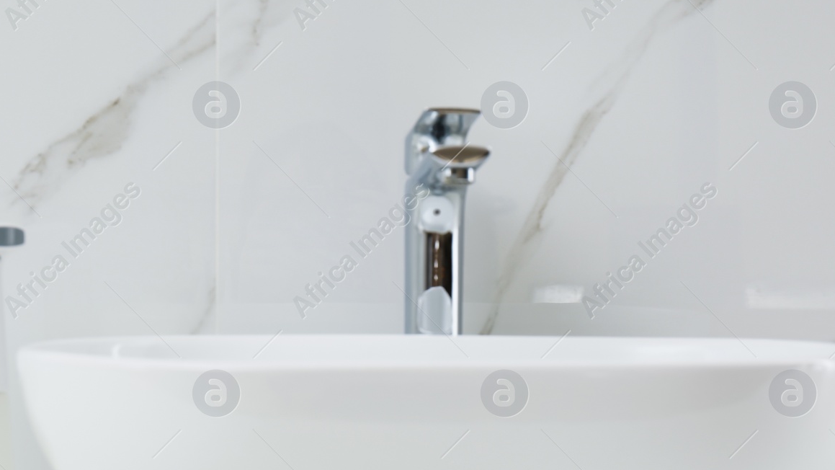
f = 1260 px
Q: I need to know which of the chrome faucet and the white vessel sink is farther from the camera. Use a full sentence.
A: Out of the chrome faucet and the white vessel sink, the one further from the camera is the chrome faucet.
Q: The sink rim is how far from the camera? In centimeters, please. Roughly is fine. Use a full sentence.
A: By my estimate, the sink rim is 88 cm from the camera.
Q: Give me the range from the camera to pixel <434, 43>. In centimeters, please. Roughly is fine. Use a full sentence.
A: Pixel <434, 43> has a depth from the camera of 97 cm.
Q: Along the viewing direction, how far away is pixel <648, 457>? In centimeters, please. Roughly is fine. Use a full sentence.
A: The photo places pixel <648, 457> at a depth of 66 cm.
